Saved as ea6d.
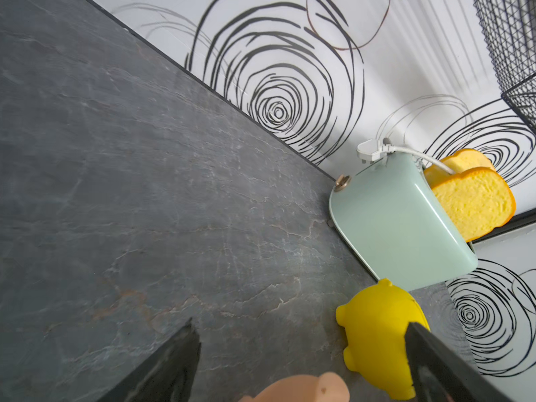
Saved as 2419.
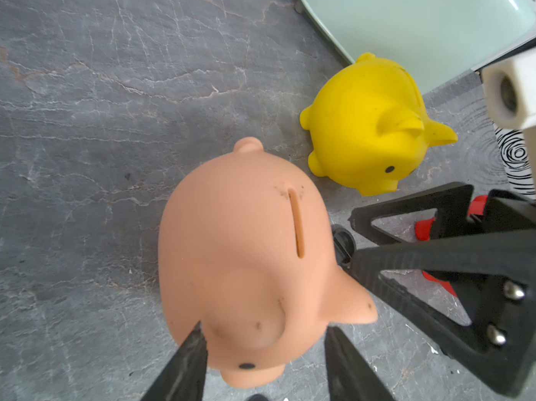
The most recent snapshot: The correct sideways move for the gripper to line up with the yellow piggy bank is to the right.
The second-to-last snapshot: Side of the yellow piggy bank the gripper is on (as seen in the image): left
